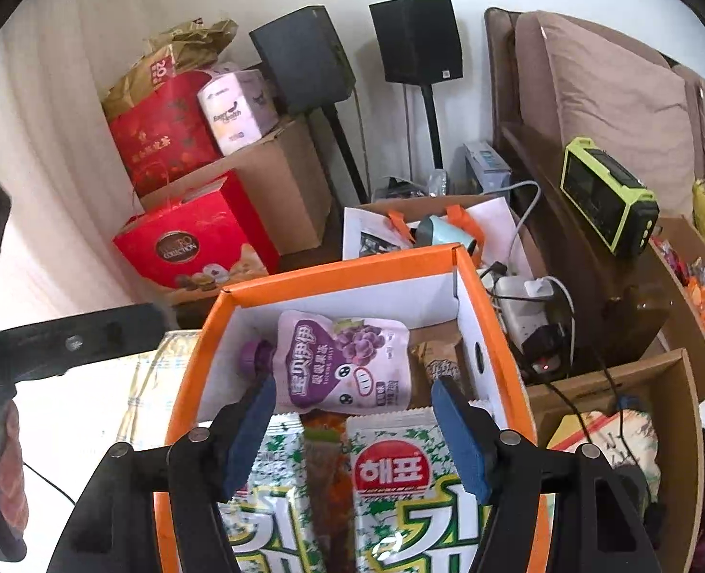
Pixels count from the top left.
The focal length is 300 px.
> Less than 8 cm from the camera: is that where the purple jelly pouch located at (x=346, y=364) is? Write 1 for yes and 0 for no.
0
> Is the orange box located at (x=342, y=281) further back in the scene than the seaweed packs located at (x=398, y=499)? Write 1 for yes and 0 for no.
1
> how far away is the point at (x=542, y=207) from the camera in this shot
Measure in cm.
44.7
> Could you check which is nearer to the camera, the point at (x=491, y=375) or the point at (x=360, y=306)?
point at (x=491, y=375)
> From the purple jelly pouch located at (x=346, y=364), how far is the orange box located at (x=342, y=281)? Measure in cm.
5.4
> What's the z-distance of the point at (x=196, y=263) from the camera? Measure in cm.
55.8
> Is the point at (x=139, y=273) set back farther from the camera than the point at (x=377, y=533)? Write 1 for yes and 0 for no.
1
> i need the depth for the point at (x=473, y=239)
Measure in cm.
50.1
